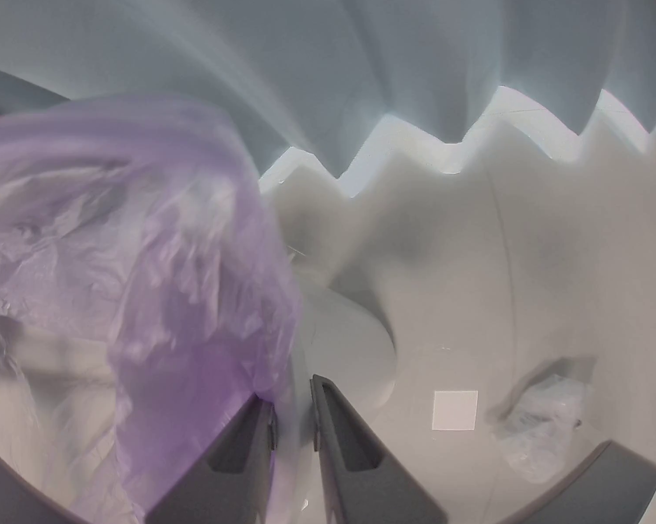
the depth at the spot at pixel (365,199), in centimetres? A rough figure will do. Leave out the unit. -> 37
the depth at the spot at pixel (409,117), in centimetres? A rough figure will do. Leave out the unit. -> 30
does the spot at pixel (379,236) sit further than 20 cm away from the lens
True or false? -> true
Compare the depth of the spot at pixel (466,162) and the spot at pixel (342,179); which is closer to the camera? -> spot at pixel (466,162)
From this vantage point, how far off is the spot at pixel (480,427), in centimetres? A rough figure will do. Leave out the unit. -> 22
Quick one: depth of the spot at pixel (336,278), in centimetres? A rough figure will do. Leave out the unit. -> 36
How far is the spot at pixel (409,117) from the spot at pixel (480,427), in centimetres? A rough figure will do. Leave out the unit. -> 43
